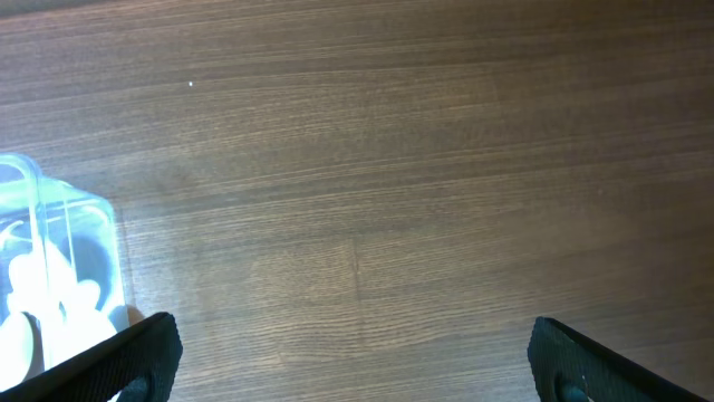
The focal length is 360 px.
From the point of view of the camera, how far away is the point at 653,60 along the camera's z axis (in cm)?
38.0

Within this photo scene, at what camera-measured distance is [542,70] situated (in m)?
0.374

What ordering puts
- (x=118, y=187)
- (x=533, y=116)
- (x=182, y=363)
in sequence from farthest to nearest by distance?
(x=533, y=116)
(x=118, y=187)
(x=182, y=363)

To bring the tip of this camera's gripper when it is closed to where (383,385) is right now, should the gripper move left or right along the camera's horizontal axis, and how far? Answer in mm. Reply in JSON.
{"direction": "right", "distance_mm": 26}

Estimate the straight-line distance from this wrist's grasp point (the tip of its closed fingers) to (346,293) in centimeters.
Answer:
23.7

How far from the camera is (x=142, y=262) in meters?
0.326

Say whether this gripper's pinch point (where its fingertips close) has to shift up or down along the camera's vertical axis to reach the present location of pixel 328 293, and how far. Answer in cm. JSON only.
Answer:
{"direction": "down", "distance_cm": 4.9}

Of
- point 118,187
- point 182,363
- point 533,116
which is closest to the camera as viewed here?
point 182,363

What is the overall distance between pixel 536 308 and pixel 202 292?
303mm

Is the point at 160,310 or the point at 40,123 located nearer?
the point at 160,310

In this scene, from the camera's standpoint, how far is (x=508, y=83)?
37.0cm

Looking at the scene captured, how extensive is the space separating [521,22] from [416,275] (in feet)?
0.951

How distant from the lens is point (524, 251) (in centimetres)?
33.9

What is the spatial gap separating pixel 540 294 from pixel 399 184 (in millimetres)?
164

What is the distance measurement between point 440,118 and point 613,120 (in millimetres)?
179

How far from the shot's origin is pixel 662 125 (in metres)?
0.367

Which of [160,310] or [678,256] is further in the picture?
[678,256]

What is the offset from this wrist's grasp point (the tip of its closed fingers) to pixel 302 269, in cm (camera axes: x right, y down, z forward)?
(-4.6, 2.9, 23.5)

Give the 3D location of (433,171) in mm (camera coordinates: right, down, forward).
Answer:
(77, -27, 350)

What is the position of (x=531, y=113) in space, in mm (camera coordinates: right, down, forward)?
(180, -87, 365)

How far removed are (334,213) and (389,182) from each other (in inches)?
2.40

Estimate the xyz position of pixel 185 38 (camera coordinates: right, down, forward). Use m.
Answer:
(-0.172, -0.165, 0.368)

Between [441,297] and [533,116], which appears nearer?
[441,297]

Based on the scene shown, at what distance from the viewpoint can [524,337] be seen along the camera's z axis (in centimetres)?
32.4

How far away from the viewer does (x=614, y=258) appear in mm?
340

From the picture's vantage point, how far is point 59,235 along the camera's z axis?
1.074 ft

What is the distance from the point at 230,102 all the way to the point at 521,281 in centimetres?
32.7
